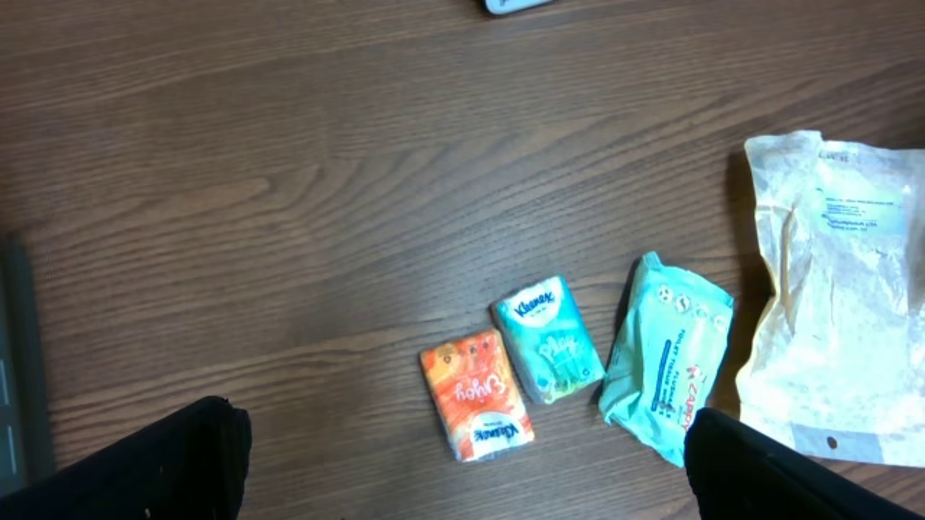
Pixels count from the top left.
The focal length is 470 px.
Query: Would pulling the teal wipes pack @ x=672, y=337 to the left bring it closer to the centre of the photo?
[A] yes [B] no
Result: A
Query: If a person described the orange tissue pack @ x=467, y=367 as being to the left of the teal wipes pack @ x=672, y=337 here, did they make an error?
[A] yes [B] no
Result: B
